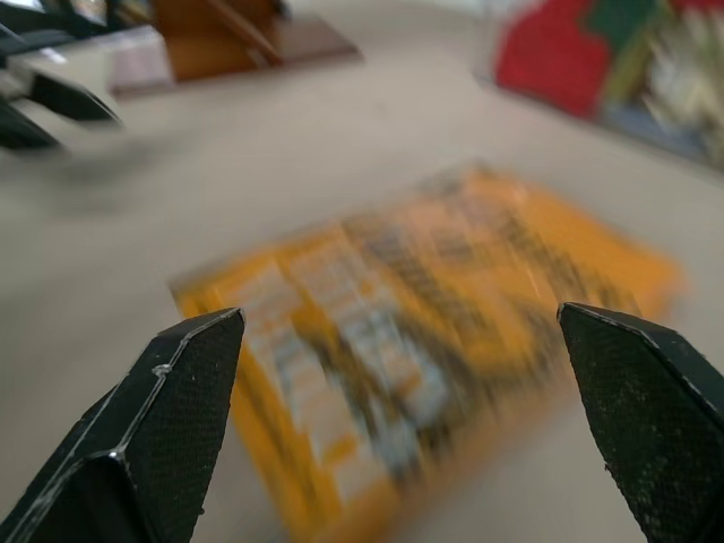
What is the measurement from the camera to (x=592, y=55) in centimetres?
38.7

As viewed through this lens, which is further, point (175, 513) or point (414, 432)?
point (414, 432)

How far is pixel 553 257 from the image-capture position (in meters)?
0.241

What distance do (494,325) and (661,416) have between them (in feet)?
0.476

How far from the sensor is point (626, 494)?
7.6cm

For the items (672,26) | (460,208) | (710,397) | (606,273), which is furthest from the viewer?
(672,26)

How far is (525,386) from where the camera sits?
18.7 cm

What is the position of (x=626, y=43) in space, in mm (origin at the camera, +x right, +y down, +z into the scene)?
(228, -191, 366)

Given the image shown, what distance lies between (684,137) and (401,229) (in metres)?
0.276

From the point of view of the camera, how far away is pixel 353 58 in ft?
1.775

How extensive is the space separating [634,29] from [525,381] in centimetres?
33.7

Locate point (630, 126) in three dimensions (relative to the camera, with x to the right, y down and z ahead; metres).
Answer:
(0.245, -0.129, 0.387)

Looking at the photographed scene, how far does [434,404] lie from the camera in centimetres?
18.4

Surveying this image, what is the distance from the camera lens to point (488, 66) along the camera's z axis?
496 mm

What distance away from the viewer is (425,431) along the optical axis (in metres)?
0.175

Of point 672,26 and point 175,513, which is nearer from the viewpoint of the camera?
point 175,513

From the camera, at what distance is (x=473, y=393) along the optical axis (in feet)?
0.609

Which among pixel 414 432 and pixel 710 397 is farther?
pixel 414 432

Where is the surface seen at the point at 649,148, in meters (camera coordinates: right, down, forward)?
(0.254, -0.106, 0.376)

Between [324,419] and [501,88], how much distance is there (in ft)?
1.362

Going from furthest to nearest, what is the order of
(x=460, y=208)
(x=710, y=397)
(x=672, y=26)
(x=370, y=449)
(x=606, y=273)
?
(x=672, y=26) > (x=460, y=208) > (x=606, y=273) > (x=370, y=449) > (x=710, y=397)

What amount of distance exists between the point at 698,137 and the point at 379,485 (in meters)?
0.381

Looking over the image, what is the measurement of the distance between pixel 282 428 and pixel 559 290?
0.493 feet
